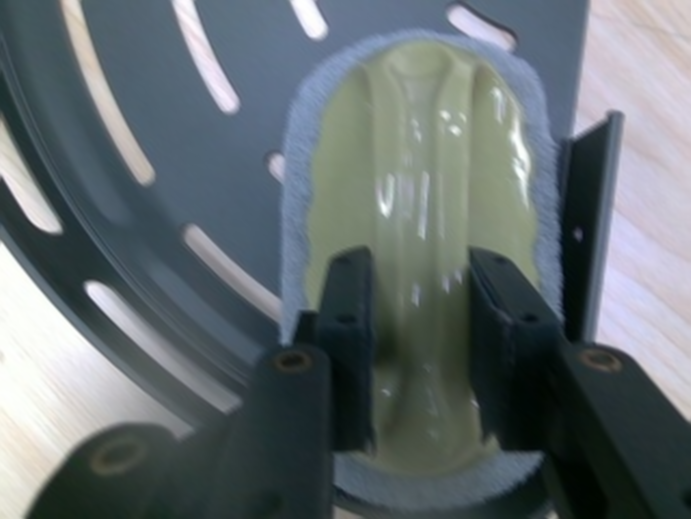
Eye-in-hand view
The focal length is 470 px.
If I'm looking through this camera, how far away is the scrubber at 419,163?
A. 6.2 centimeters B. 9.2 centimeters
B
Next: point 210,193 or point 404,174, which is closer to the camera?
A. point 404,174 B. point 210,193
A
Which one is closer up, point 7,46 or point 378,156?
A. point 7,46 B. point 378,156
B
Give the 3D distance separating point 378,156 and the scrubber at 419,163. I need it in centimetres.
0.9 centimeters
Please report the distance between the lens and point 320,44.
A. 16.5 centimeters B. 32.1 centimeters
A
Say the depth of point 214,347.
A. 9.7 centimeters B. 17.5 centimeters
B
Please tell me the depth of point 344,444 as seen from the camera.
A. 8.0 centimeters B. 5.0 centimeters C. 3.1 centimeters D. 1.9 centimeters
A
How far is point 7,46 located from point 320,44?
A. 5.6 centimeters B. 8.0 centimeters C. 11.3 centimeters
C
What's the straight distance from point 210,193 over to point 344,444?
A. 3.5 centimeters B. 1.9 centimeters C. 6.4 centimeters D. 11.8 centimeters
D
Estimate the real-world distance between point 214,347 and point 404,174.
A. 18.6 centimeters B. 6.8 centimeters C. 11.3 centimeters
C
